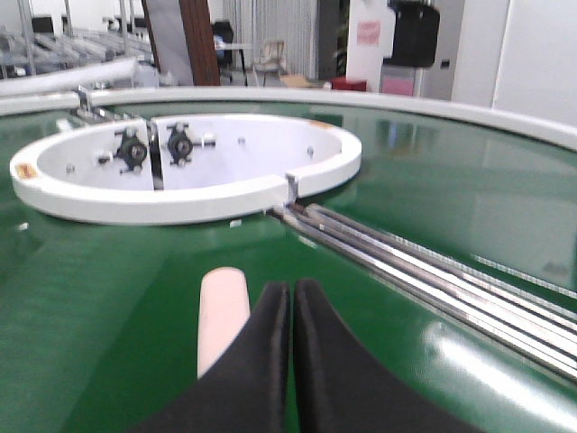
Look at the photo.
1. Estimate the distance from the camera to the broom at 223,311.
33.6 cm.
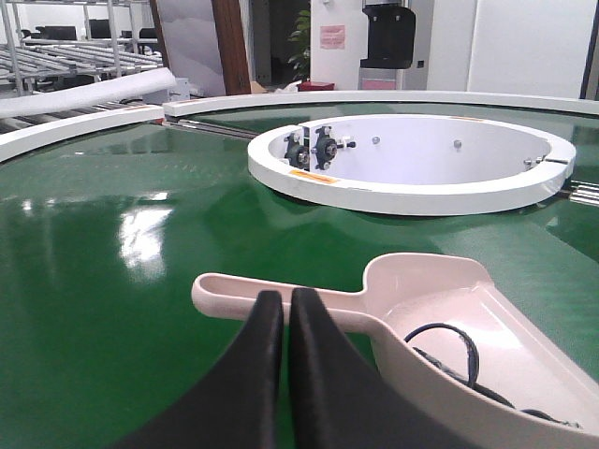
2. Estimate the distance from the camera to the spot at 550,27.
313.6 cm.
